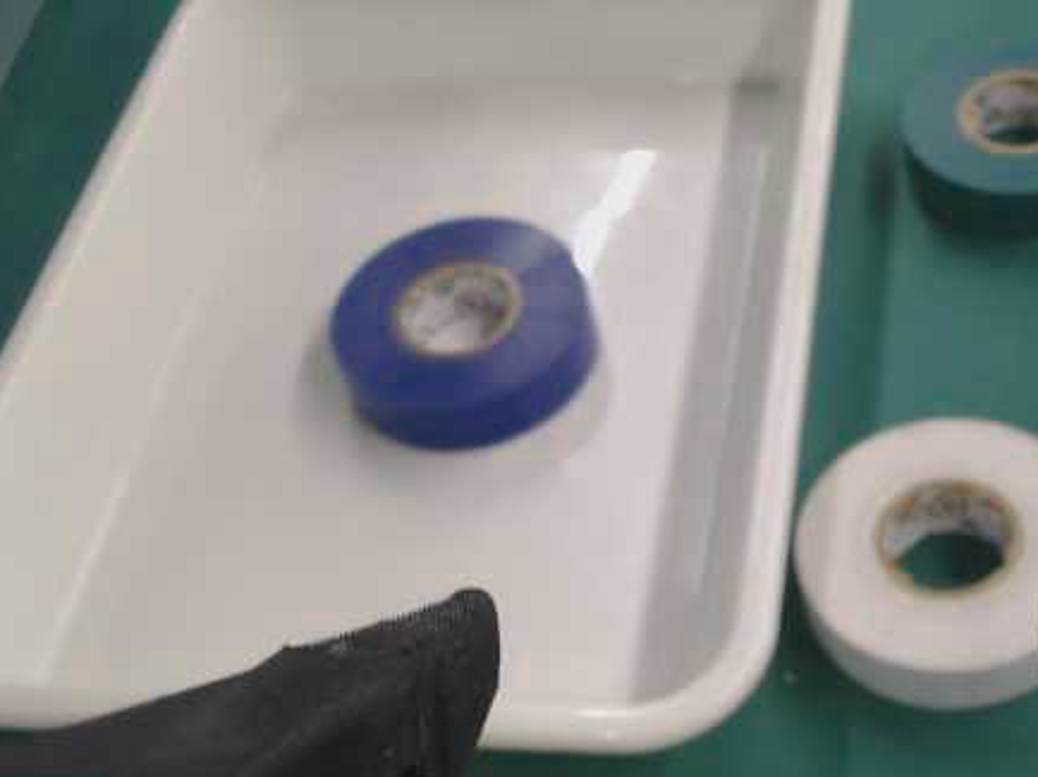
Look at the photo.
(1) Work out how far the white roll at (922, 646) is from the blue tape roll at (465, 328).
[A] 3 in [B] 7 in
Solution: [B]
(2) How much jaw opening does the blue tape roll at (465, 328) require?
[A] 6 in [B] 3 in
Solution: [B]
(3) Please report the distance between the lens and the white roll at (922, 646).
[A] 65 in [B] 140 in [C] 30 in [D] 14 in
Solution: [D]
